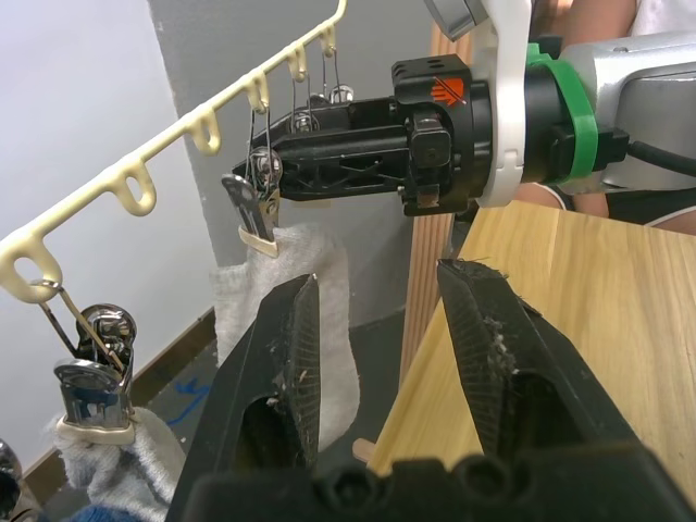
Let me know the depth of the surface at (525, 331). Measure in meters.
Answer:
0.072
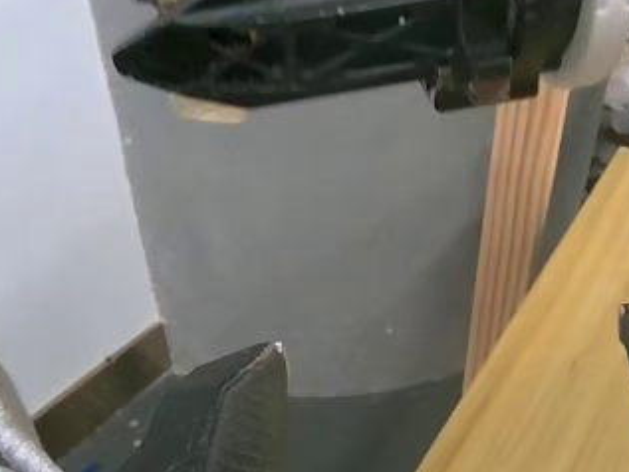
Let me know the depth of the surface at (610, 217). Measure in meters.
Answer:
0.500
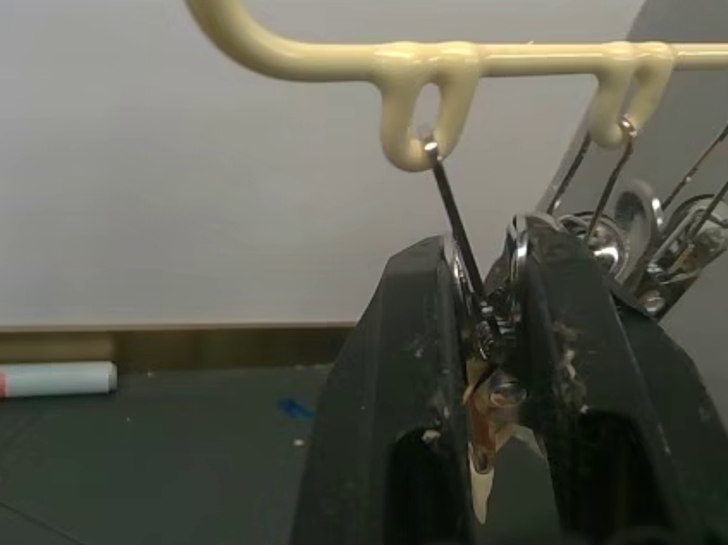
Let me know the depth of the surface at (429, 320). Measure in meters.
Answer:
0.079
